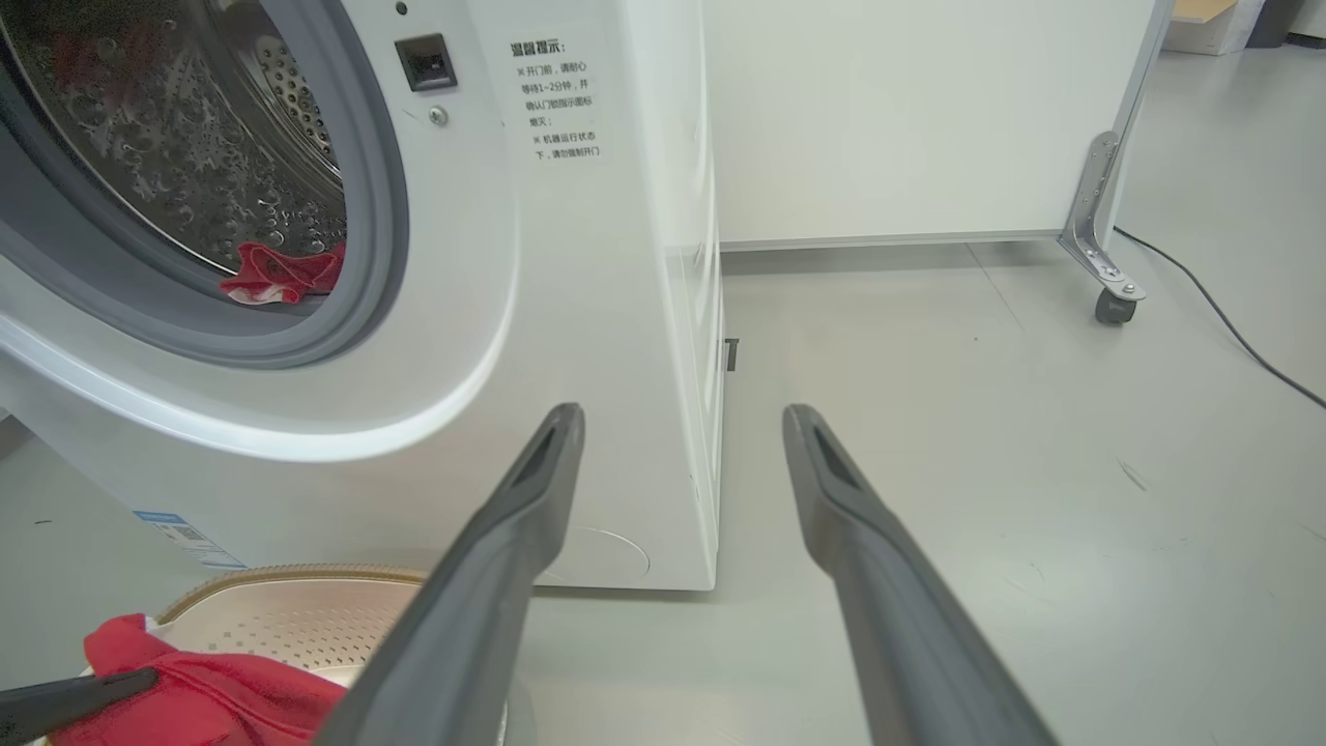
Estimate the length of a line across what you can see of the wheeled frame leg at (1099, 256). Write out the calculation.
Real size ≈ 23.6 cm
Edge pixels: (1085, 166), (1110, 323)
Apparent size = sqrt((1110 - 1085)^2 + (323 - 166)^2) = 159 px
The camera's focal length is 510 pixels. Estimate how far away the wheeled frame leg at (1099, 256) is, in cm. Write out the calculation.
Depth = focal length * real size / apparent size = 510 * 23.6 / 159 = 75.7 cm
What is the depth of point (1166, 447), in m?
0.55
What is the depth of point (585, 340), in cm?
27.9
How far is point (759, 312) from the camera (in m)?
0.83
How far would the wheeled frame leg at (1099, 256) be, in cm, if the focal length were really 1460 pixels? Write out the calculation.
Depth = focal length * real size / apparent size = 1460 * 23.6 / 159 = 216.7 cm
